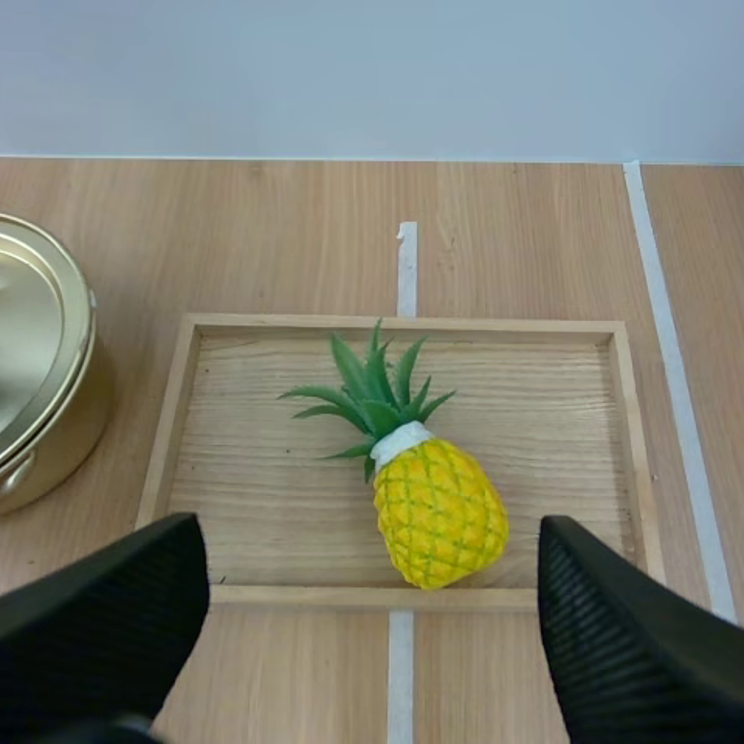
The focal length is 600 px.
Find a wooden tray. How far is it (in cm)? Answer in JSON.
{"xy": [544, 409], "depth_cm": 35.0}
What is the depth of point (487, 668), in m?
0.295
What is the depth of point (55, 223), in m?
0.414
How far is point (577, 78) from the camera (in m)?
0.388
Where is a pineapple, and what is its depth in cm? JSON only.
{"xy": [440, 510], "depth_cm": 26.4}
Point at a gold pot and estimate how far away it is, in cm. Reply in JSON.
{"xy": [24, 368], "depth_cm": 28.4}
